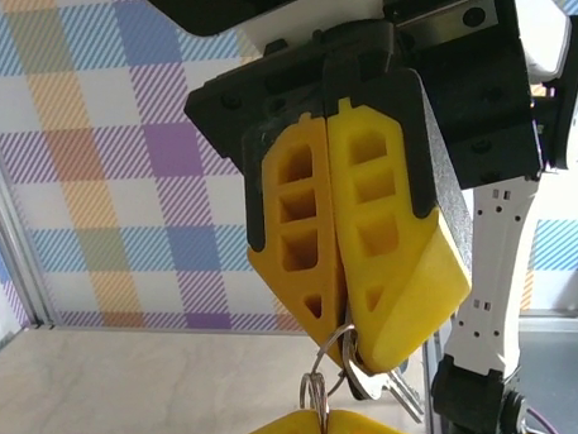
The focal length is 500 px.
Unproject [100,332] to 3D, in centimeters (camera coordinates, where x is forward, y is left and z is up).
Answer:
(88.8, 33.3, -20.5)

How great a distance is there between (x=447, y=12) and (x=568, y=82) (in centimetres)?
32.5

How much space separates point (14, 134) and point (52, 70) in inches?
5.55

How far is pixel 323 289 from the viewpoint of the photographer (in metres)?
0.117

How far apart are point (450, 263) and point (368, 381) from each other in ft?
0.110

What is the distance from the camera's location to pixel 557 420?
57.1cm

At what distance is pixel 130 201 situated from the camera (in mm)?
873

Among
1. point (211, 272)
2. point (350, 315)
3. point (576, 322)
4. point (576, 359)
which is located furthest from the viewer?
point (211, 272)

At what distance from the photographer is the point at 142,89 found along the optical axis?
0.791 metres

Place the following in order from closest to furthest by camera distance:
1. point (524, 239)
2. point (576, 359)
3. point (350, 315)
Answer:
point (350, 315), point (524, 239), point (576, 359)

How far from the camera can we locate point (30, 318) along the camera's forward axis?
3.208 feet

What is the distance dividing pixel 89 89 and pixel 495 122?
0.774 m

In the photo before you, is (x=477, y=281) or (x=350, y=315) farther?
(x=477, y=281)

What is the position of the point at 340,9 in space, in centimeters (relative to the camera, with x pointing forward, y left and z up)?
(14.9, -1.5, 6.1)

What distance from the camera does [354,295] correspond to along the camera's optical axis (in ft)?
0.372

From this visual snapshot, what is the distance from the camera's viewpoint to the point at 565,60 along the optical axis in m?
0.402

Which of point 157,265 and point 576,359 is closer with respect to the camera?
point 576,359

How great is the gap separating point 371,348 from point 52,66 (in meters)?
0.837

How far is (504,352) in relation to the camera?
44.0cm

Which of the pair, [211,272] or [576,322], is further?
[211,272]

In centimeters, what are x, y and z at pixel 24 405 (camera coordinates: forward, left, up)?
(72.2, 38.3, -27.4)

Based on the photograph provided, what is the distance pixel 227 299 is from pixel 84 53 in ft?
1.508

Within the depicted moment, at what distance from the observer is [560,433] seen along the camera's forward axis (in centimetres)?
55.4
